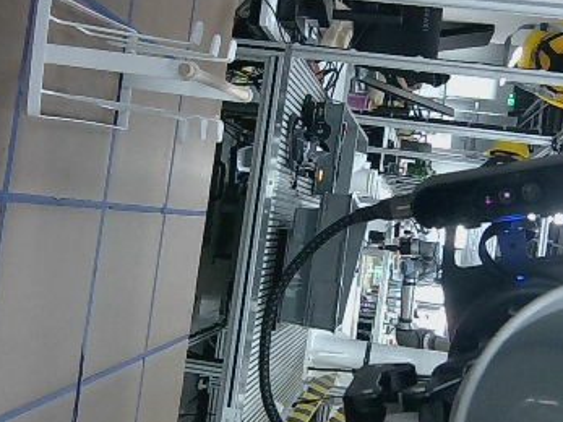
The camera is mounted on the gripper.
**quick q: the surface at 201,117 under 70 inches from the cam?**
yes

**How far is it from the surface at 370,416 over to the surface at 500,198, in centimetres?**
11.9 centimetres

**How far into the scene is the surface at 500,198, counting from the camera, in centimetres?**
32.5 centimetres

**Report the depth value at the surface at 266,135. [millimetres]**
2046 millimetres

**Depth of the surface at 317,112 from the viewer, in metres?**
2.442 metres

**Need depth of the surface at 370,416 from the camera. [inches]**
10.3 inches

